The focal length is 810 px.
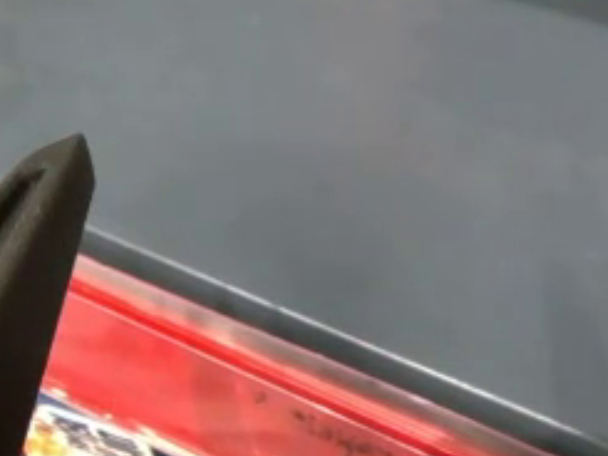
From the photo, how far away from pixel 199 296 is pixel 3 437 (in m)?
0.09

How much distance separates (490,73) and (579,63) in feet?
0.09

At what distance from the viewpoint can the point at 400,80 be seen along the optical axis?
22.0cm

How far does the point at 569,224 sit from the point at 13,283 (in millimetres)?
135

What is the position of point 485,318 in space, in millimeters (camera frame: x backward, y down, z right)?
(-176, 20, 40)

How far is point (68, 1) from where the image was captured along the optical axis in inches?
9.66

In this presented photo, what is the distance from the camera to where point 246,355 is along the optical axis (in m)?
0.17

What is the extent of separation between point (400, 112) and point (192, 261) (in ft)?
0.23

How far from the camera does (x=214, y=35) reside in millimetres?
234

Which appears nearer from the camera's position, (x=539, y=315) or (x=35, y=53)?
(x=539, y=315)

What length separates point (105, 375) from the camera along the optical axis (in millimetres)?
203

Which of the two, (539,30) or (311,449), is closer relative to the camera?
(311,449)

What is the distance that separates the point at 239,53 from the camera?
9.04 inches

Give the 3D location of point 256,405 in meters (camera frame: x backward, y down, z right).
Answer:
(-0.181, 0.039, -0.010)

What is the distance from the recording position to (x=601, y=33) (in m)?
0.23

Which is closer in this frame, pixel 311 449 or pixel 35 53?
pixel 311 449

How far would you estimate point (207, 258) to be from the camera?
18.7cm

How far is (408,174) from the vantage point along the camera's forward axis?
0.661ft

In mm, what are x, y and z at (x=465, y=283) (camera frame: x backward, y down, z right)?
(-182, 12, 36)

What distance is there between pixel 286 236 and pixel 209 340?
0.03 m

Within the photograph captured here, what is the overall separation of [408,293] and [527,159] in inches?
2.01
